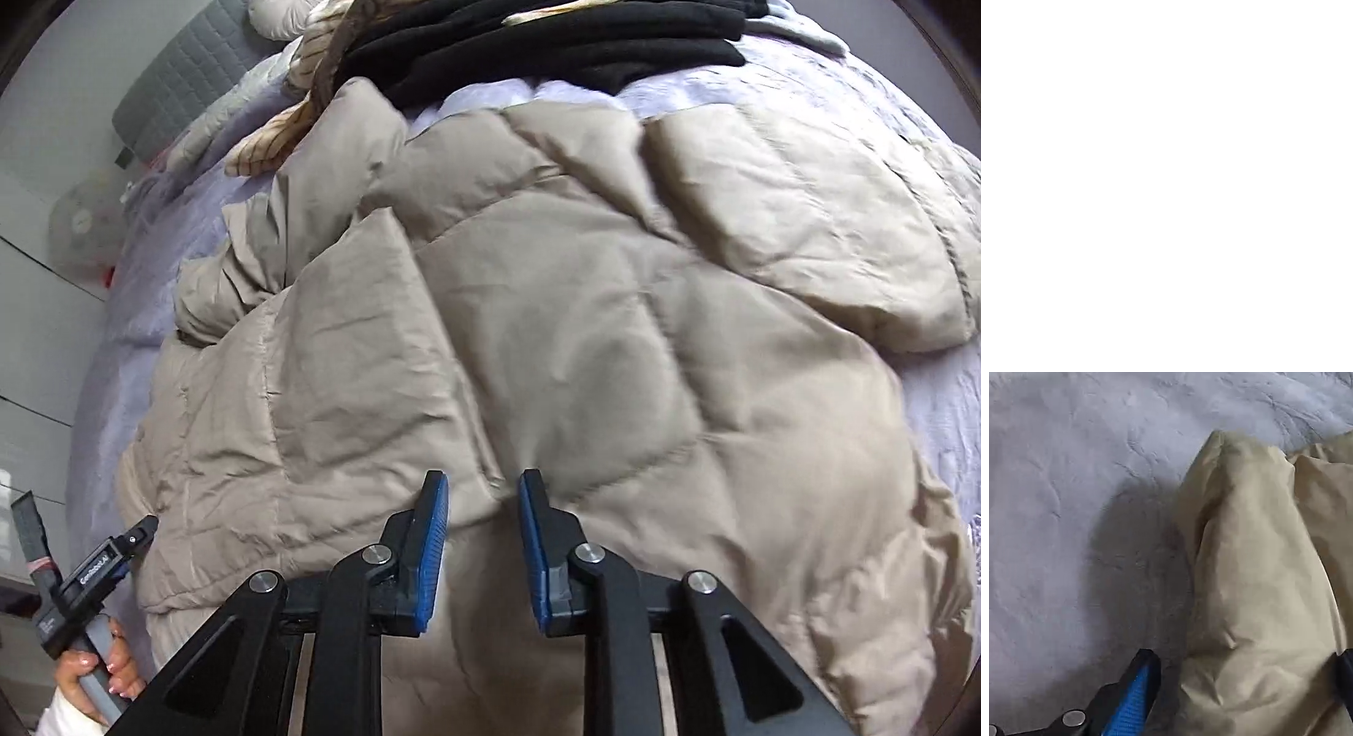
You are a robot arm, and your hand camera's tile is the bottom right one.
Tell me: the spot at (1291, 530) or the lavender bed cover at (1035, 422), which is nearer the camera? The spot at (1291, 530) sits closer.
the spot at (1250, 584) or the spot at (1000, 652) nearer to camera The spot at (1250, 584), by the look of it.
Please identify which of the spot at (1319, 477) and the spot at (1322, 646) is nearest the camera. It looks like the spot at (1322, 646) is nearer.
